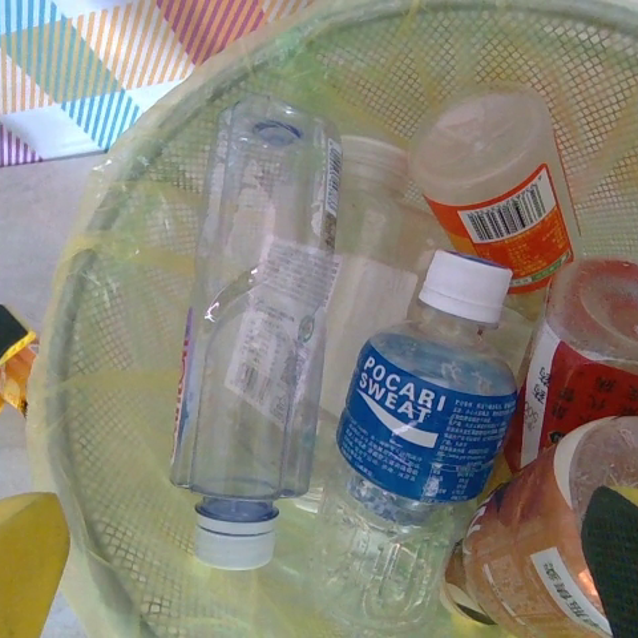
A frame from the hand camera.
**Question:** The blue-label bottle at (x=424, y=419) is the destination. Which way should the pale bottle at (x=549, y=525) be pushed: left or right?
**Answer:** left

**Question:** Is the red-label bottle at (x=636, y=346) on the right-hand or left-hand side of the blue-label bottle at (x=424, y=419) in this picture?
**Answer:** right

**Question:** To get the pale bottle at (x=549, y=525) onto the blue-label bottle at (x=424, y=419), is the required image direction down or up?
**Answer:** up

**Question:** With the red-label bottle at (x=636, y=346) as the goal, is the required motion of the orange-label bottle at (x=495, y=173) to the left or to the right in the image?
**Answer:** right

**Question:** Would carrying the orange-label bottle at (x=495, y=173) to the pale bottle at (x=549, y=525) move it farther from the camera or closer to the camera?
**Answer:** closer

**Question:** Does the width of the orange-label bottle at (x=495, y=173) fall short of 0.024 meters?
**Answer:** Nope.

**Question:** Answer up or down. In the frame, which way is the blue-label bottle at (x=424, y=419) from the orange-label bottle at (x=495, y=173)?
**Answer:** down

